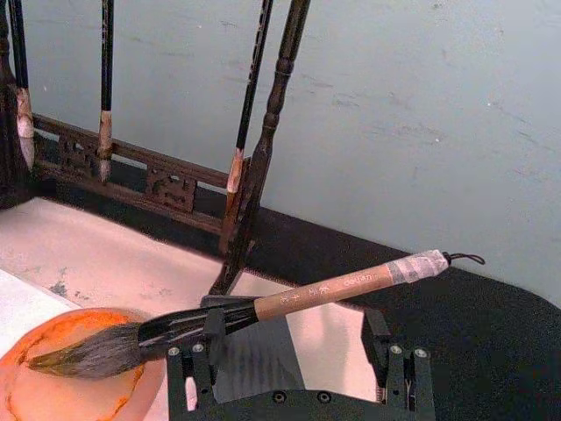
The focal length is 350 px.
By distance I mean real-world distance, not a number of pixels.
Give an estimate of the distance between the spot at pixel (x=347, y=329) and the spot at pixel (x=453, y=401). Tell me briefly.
Straight line: 3.9 inches.
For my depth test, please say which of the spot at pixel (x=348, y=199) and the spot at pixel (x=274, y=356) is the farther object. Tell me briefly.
The spot at pixel (x=348, y=199) is further away.
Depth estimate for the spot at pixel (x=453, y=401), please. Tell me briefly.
It's roughly 10.9 inches from the lens.
